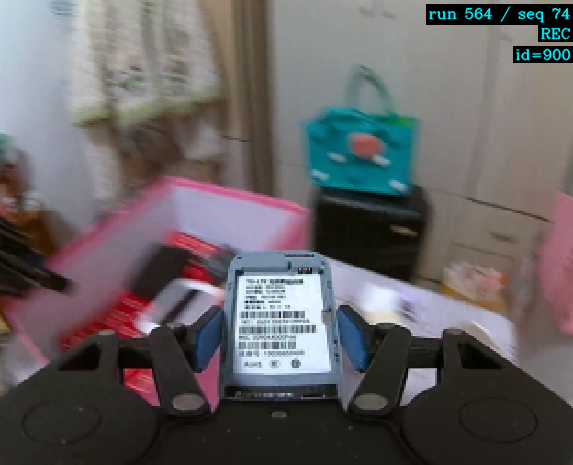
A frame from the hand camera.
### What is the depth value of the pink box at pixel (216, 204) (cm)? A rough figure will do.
41 centimetres

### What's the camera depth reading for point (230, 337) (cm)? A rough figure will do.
12 centimetres

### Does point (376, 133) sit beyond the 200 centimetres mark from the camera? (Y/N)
N

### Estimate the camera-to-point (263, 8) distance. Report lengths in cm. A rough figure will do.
90 centimetres

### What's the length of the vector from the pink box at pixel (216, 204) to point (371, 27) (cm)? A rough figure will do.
76 centimetres

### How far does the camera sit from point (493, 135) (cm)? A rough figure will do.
78 centimetres

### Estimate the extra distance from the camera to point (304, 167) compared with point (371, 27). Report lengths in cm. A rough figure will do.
36 centimetres

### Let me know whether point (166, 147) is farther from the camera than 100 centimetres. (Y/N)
Y

